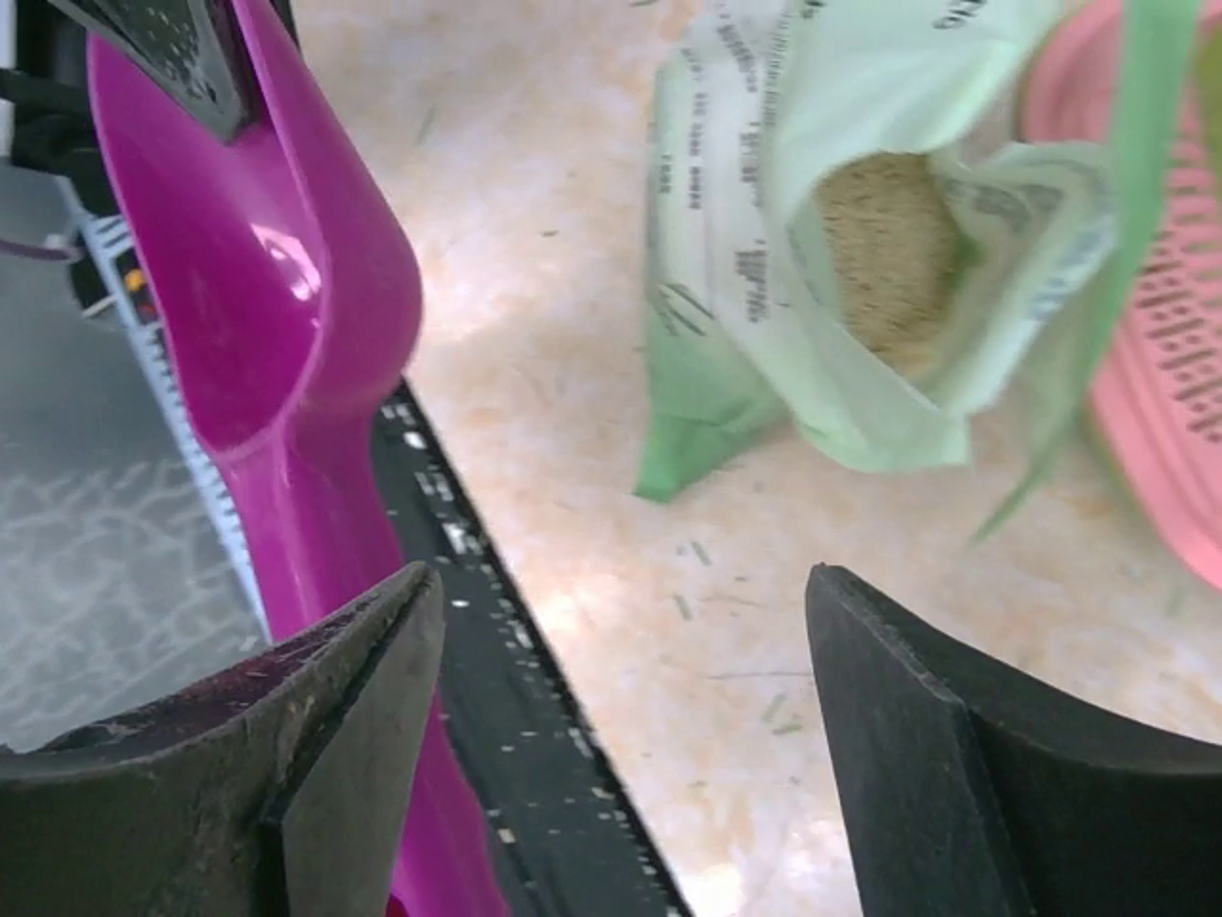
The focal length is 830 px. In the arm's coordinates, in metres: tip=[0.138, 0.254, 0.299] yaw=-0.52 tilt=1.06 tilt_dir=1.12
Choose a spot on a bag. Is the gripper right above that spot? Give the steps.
Bag: pixel (816, 85)
Going straight down, the gripper lands at: (706, 606)
Offset right in the image ≈ 0.044 m
Offset up in the image ≈ 0.139 m
Image right, in the arm's axes = (cos(yaw), sin(yaw)) = (cos(-0.52), sin(-0.52)) = (0.868, -0.497)
Image up, in the arm's axes = (-sin(yaw), cos(yaw)) = (0.497, 0.868)
Move = offset right × image right + offset up × image up = 0.044 × (0.868, -0.497) + 0.139 × (0.497, 0.868) = (0.107, 0.099) m
Goal = tip + move = (0.138, 0.254) + (0.107, 0.099) = (0.245, 0.353) m
Length of the move = √(0.107² + 0.099²) = 0.146 m
Lined up (within 0.02 m)? 0.146 ≥ 0.02, so no
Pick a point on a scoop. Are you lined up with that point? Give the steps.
Scoop: pixel (283, 276)
Going straight down, the gripper lands at: (706, 606)
Offset right in the image ≈ -0.082 m
Offset up in the image ≈ 0.069 m
Image right, in the arm's axes = (cos(yaw), sin(yaw)) = (cos(-0.52), sin(-0.52)) = (0.868, -0.497)
Image up, in the arm's axes = (-sin(yaw), cos(yaw)) = (0.497, 0.868)
Move = offset right × image right + offset up × image up = -0.082 × (0.868, -0.497) + 0.069 × (0.497, 0.868) = (-0.037, 0.101) m
Goal = tip + move = (0.138, 0.254) + (-0.037, 0.101) = (0.101, 0.355) m
Length of the move = √((-0.037)² + 0.101²) = 0.108 m
Lined up (within 0.02 m)? 0.108 ≥ 0.02, so no
